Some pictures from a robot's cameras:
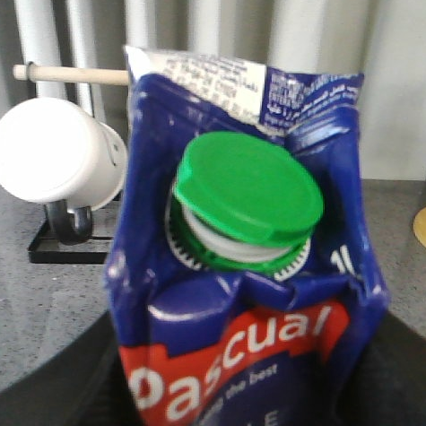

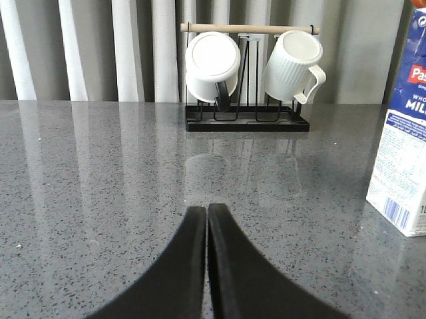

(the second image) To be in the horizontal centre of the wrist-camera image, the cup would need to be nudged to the left.
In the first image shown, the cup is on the left.
